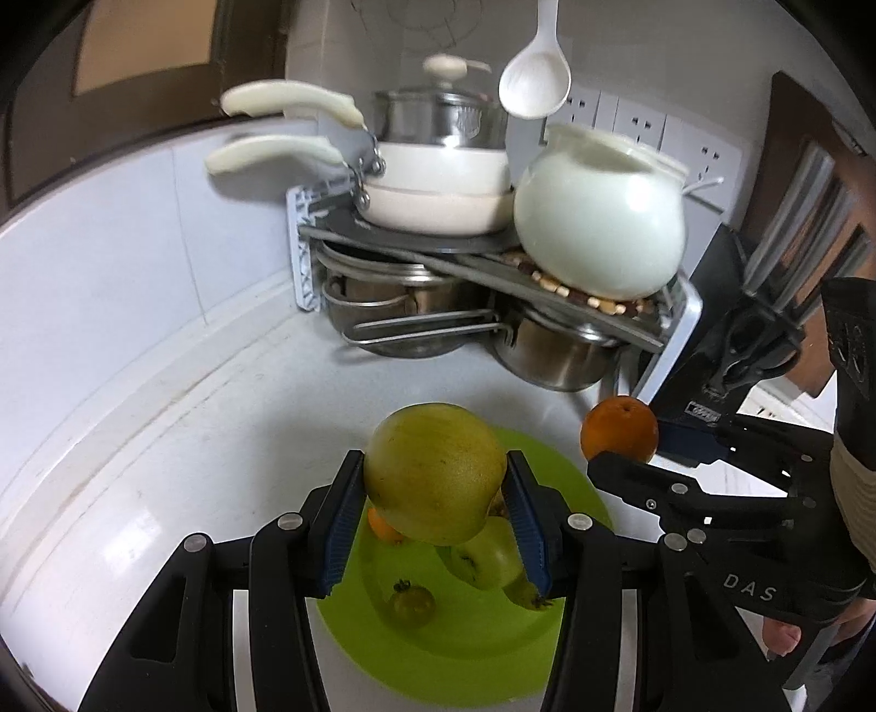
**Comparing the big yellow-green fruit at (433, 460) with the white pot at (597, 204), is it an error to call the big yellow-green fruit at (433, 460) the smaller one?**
No

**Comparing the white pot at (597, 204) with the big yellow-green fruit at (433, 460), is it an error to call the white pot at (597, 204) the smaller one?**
Yes

